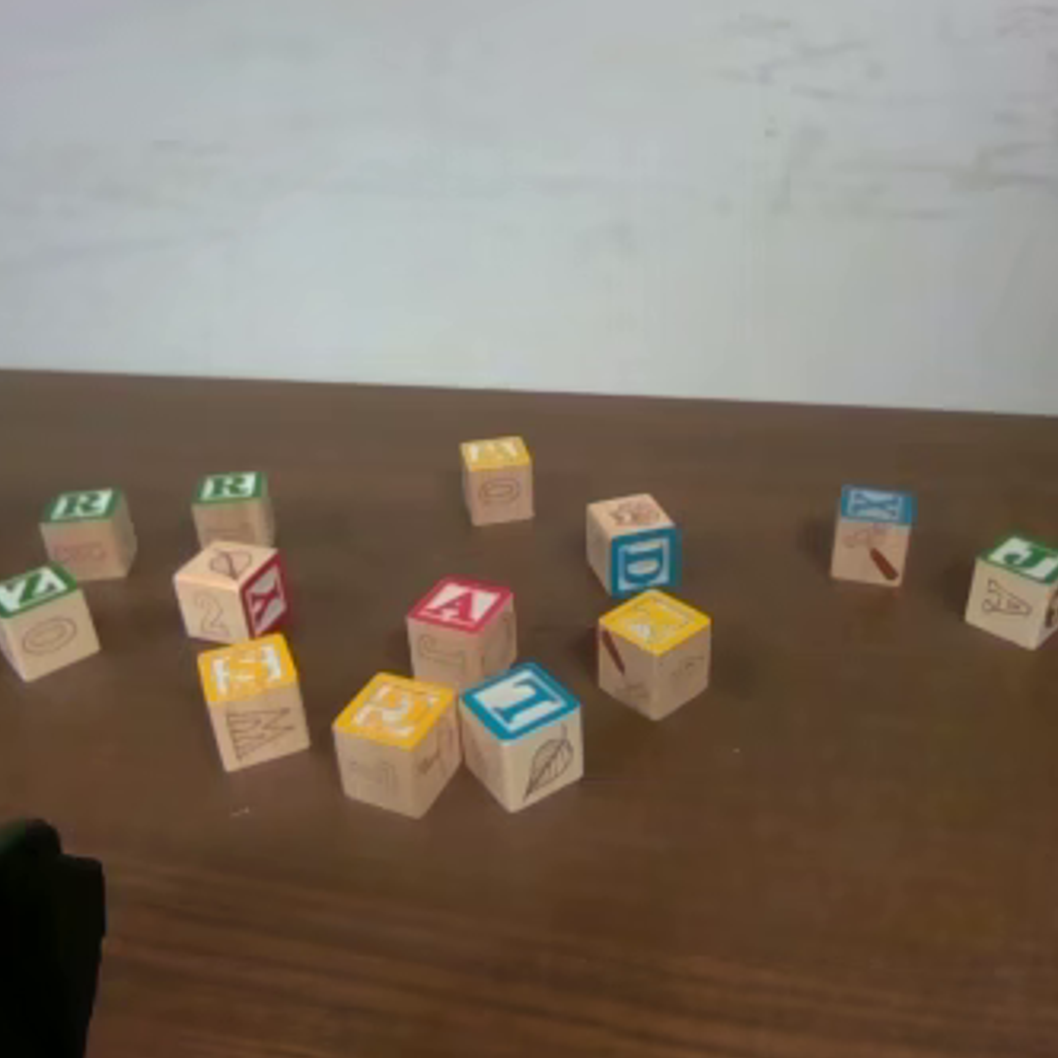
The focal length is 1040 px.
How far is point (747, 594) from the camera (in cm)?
45.1
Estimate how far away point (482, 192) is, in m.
0.600
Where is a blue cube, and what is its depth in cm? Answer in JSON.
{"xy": [521, 728], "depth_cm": 33.0}
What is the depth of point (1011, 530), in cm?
49.5
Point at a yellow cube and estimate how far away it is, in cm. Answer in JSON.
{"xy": [393, 728], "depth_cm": 33.1}
